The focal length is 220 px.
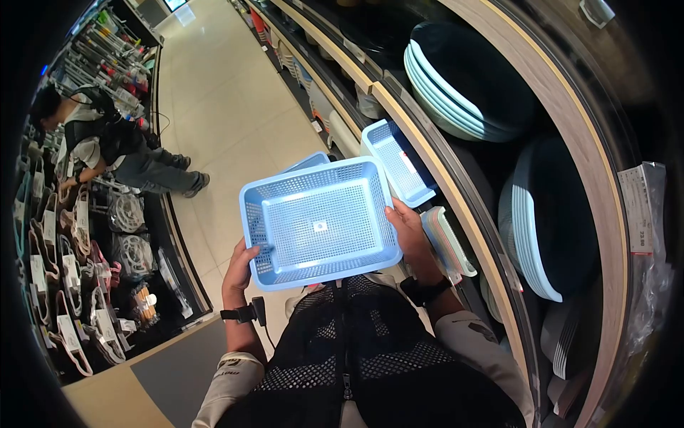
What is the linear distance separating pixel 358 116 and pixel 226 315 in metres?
0.744

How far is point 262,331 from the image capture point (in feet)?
1.464

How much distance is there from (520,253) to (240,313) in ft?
1.796

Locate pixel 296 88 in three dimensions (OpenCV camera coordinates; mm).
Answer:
(-402, -988, 1501)

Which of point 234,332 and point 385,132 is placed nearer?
point 234,332

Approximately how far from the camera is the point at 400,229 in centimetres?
40.6

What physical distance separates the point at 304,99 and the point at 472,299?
166.5 centimetres

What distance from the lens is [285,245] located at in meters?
0.507

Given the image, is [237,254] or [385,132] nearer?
[237,254]

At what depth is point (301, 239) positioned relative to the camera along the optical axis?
509 millimetres

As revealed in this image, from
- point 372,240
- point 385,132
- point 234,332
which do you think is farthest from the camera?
point 385,132

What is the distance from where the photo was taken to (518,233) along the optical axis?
0.257 metres

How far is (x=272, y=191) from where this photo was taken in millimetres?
494

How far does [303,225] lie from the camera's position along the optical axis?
1.682 ft

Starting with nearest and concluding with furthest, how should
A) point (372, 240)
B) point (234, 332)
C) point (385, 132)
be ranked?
1. point (234, 332)
2. point (372, 240)
3. point (385, 132)

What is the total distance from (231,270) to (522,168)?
580 mm

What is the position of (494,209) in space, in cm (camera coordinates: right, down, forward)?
(29.2, -0.8, 36.3)

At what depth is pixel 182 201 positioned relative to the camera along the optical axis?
1.524 meters

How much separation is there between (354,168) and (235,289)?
38.2 centimetres

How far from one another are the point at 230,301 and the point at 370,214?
0.384m

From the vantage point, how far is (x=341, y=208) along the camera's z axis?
520 mm

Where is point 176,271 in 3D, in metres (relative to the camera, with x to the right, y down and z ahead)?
(-1.337, 0.459, 1.295)
